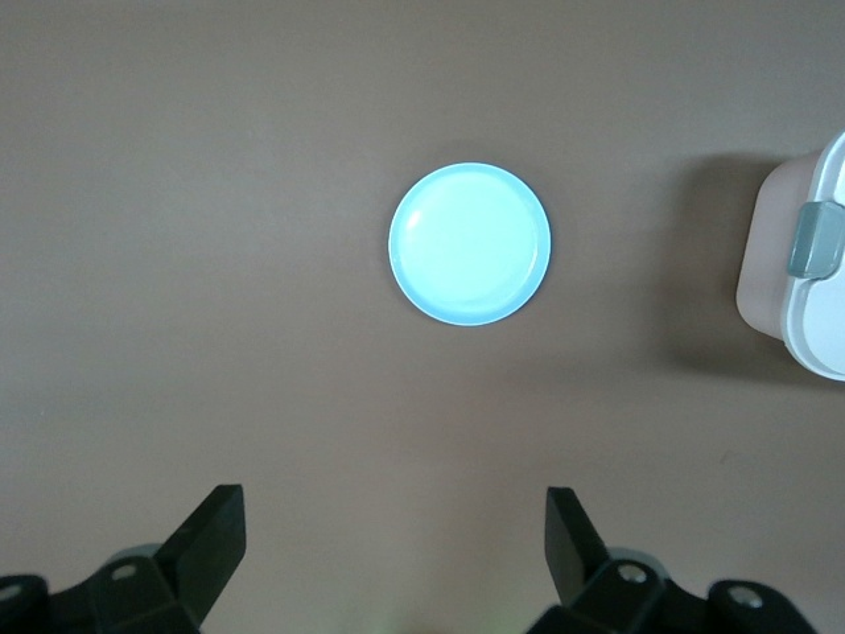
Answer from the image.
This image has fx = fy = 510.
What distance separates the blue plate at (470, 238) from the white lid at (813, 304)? About 33.8 cm
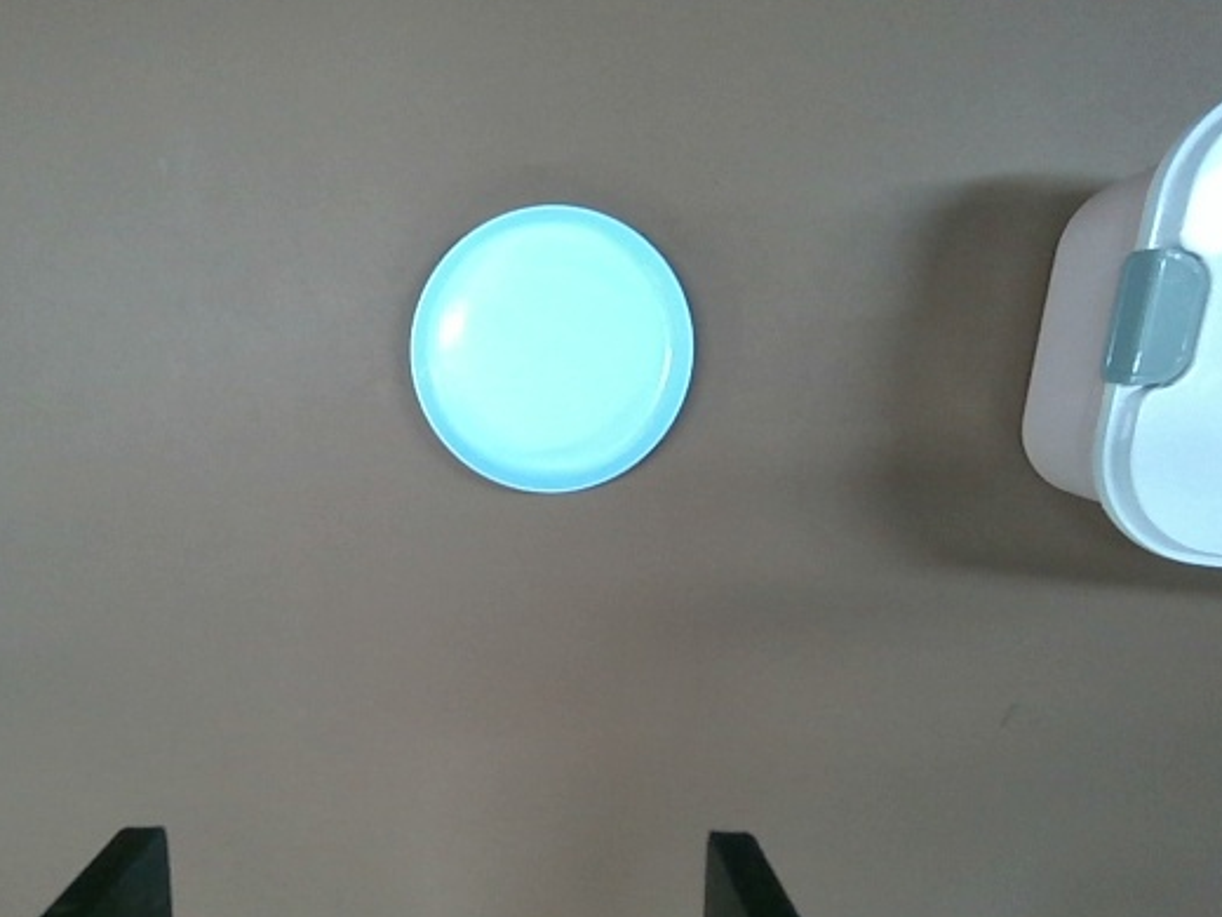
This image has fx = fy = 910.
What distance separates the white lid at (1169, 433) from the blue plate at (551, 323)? About 35.1 cm
